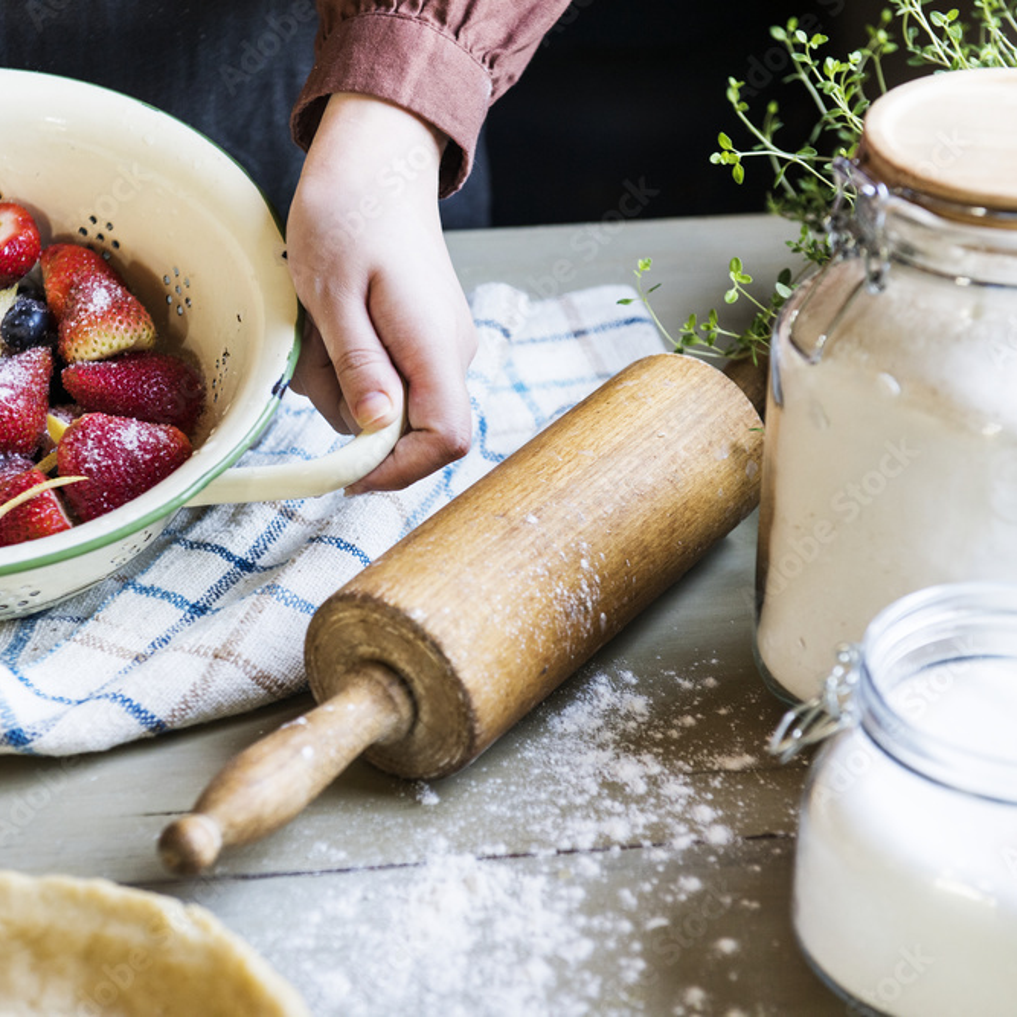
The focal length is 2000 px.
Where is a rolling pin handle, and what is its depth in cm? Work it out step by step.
Location: (288, 769)
Endpoints: (163, 863), (401, 683)
Span in pixels = sqrt((401 - 163)**2 + (863 - 683)**2) = 298 px
Actual span ~ 9.6 cm
Depth = focal length * actual span / span in pixels = 2000 * 9.6 / 298 = 64.4 cm
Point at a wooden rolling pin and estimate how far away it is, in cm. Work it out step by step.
Location: (500, 596)
Endpoints: (166, 866), (743, 395)
Span in pixels = sqrt((743 - 166)**2 + (866 - 395)**2) = 745 px
Actual span ~ 26.2 cm
Depth = focal length * actual span / span in pixels = 2000 * 26.2 / 745 = 70.3 cm
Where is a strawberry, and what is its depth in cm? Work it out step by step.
Location: (139, 389)
Endpoints: (61, 377), (203, 398)
Span in pixels = sqrt((203 - 61)**2 + (398 - 377)**2) = 144 px
Actual span ~ 5.8 cm
Depth = focal length * actual span / span in pixels = 2000 * 5.8 / 144 = 80.6 cm
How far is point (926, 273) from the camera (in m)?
0.620
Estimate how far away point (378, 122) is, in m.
0.803
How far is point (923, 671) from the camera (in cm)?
62.9
